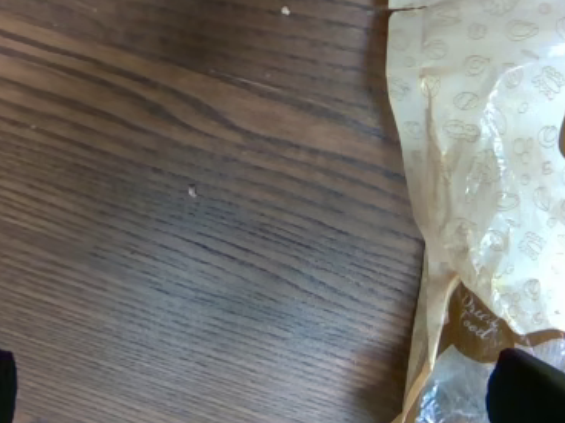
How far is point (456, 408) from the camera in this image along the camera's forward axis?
159 mm

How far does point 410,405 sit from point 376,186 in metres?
0.07

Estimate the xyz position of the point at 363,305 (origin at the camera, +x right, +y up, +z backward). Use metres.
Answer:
(0.027, -0.032, -0.175)

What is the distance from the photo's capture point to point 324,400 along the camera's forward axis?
193 millimetres

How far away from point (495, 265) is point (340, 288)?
0.06 meters

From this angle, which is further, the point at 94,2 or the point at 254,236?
the point at 254,236

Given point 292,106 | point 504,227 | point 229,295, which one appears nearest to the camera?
point 504,227

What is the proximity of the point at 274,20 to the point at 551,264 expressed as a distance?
0.322 feet

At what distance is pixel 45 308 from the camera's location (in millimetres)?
188

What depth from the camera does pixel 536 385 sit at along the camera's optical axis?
0.09 m

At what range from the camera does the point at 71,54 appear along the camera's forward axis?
0.15 metres

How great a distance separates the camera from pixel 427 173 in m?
0.14

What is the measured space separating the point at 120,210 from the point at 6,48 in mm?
63

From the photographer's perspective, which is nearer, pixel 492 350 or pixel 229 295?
pixel 492 350

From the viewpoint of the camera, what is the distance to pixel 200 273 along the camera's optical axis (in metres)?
0.18

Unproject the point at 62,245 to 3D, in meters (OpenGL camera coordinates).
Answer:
(-0.080, -0.013, -0.176)

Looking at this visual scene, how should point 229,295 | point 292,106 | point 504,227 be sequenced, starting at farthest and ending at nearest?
1. point 229,295
2. point 292,106
3. point 504,227

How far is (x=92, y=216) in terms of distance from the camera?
0.17 meters

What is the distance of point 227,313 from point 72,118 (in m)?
0.09

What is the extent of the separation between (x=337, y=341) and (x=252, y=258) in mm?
44

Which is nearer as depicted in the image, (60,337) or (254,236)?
(254,236)

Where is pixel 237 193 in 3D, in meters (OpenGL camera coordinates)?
(-0.015, 0.006, -0.163)

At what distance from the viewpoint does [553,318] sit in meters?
0.14
